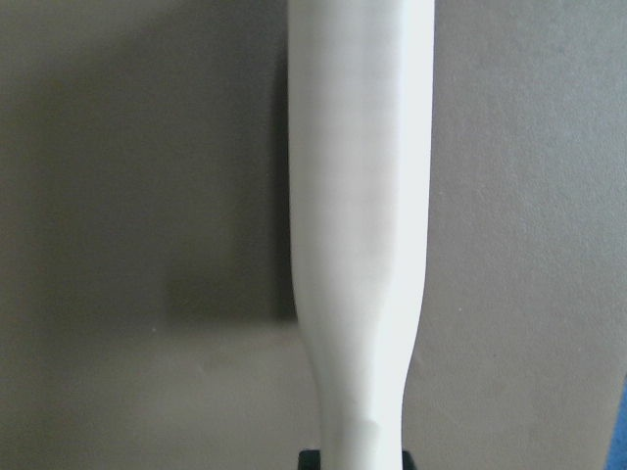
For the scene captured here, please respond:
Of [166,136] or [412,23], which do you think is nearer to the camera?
[412,23]

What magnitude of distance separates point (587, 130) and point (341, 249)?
127 millimetres

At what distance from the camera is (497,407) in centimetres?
19.1

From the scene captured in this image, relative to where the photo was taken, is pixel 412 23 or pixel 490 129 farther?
pixel 490 129

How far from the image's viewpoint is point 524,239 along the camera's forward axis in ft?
0.606

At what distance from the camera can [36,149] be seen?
0.181m

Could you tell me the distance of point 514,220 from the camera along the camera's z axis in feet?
0.603

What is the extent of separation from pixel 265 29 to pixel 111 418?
0.172 metres

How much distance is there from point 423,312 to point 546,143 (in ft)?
0.275

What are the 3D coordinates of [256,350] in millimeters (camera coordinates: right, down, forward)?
(-24, 49, 189)

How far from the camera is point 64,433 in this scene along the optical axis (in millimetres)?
192

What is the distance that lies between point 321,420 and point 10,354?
0.146m

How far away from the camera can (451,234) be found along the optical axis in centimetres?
18.4

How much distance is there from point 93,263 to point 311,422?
0.368 ft

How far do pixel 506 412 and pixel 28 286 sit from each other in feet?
0.676

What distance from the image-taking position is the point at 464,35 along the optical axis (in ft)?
0.580

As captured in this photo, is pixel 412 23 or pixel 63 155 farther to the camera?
pixel 63 155

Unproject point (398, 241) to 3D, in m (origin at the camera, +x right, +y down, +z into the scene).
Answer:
(0.022, 0.002, 0.120)

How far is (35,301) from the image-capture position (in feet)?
0.614

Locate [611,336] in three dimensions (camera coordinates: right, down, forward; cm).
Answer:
(12.4, 4.3, 18.9)

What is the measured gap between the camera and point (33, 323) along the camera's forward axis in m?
0.188
